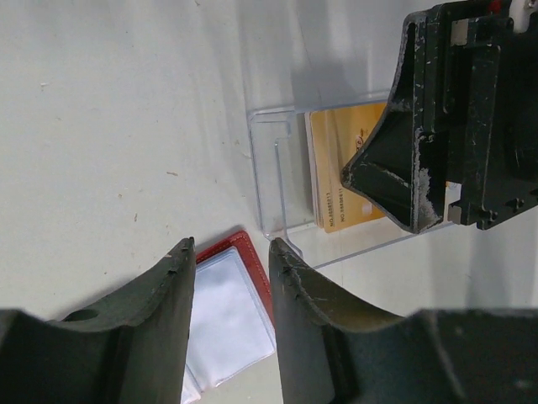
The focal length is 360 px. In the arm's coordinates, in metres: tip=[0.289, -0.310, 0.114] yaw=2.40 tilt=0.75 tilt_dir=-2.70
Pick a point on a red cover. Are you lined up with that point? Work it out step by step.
Red cover: pixel (238, 240)
Going straight down, the gripper lands at: (180, 203)
Error right in the picture ≈ 0.041 m
Error up in the picture ≈ -0.029 m
Picture right, in the arm's axes = (cos(yaw), sin(yaw)) = (cos(2.40), sin(2.40)) = (-0.737, 0.675)
Picture up, in the arm's axes = (-sin(yaw), cos(yaw)) = (-0.675, -0.737)
Move = error right × picture right + error up × picture up = 0.041 × (-0.737, 0.675) + (-0.029) × (-0.675, -0.737) = (-0.011, 0.049) m
Goal = tip + move = (0.289, -0.310) + (-0.011, 0.049) = (0.278, -0.261) m
Length of the move = √((-0.011)² + 0.049²) = 0.050 m
Lined up (within 0.02 m)? 0.050 ≥ 0.02, so no
